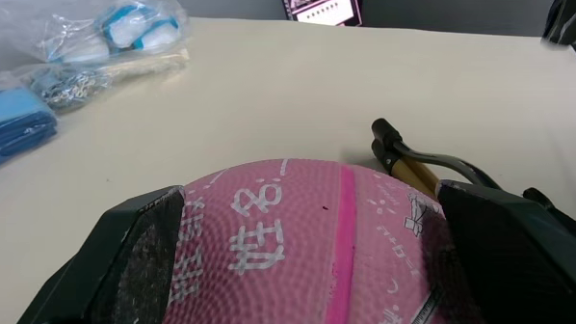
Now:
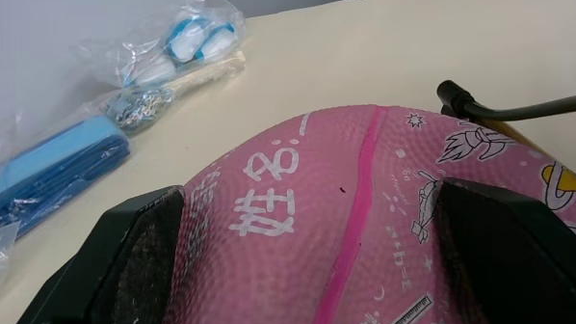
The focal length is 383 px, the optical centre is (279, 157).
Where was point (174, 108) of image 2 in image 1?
[108, 93]
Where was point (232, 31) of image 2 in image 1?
[176, 27]
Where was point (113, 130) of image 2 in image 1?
[40, 106]
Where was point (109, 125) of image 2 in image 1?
[35, 100]
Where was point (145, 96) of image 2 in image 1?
[79, 77]
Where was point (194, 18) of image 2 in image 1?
[139, 7]
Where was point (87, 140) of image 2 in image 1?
[9, 112]
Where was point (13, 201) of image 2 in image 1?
out of view
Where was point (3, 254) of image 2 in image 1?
out of view
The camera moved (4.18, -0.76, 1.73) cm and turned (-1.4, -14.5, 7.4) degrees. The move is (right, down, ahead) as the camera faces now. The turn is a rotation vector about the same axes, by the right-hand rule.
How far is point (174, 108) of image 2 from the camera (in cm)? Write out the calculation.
In image 1: (108, 93)
Lens distortion: small
With the camera's turn undone = (108, 93) rotated by (1.4, 14.5, -7.4) degrees = (207, 104)
Disparity in x = 207 - 174 = 33 px
Pixels from centre = 207 - 279 = -72 px
Depth = (focal length × move right - pixels from centre × move ahead) / disparity = (383 × 4.18 - (-72) × 1.73) / 33 = (1600.94 - (-124.56)) / 33 = 1725.5 / 33 = 52.3 cm
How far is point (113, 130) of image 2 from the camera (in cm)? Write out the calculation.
In image 1: (40, 106)
Lens distortion: small
With the camera's turn undone = (40, 106) rotated by (1.4, 14.5, -7.4) degrees = (153, 125)
Disparity in x = 153 - 113 = 40 px
Pixels from centre = 153 - 279 = -126 px
Depth = (focal length × move right - pixels from centre × move ahead) / disparity = (383 × 4.18 - (-126) × 1.73) / 40 = (1600.94 - (-217.98)) / 40 = 1818.92 / 40 = 45.5 cm
